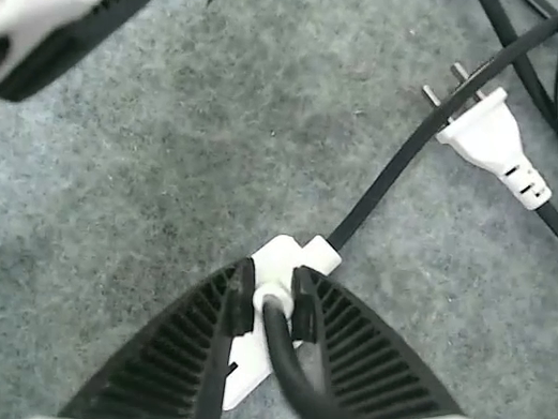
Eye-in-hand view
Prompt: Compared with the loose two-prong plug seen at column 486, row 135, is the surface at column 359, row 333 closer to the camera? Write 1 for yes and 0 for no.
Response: 1

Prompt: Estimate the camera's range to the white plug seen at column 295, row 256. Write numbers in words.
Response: Fifteen centimetres

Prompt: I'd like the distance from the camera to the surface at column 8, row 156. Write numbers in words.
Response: Sixteen centimetres

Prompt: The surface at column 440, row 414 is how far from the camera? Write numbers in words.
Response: Eight centimetres

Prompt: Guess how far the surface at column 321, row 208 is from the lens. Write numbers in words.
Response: Sixteen centimetres

